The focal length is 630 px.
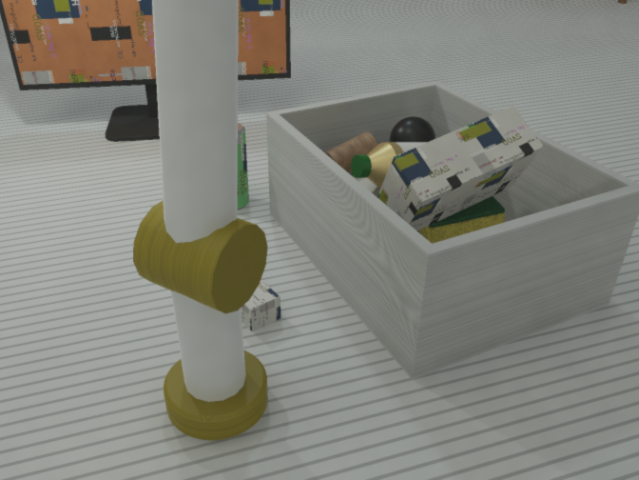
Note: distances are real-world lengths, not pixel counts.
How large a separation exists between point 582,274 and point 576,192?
112 millimetres

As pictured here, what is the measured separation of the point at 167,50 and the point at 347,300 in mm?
441

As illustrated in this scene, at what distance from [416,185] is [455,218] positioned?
121 mm

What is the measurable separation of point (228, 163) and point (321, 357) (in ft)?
1.01

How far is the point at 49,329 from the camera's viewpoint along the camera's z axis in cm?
76.9

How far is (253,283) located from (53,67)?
862 millimetres

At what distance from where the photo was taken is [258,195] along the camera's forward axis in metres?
1.05

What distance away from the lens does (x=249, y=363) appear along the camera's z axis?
26.64 inches

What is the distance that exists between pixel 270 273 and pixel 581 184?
416 mm

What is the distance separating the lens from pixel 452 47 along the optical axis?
1759 mm

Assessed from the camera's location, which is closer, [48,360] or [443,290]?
[443,290]

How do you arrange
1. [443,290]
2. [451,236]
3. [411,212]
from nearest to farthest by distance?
[443,290] → [411,212] → [451,236]

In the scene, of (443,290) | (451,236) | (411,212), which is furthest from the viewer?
(451,236)

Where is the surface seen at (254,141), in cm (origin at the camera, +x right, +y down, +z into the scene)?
(-12.8, -19.2, 123.3)

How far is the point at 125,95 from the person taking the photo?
143.6 cm

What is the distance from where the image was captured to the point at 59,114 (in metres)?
1.34

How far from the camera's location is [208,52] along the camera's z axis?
0.46 meters

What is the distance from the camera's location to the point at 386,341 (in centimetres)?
74.3

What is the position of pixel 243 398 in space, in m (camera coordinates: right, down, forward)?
(-0.076, 0.160, 0.635)

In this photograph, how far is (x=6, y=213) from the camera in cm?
99.6

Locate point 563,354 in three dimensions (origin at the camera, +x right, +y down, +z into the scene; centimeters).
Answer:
(28.4, 13.3, 74.6)

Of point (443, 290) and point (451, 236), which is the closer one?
point (443, 290)
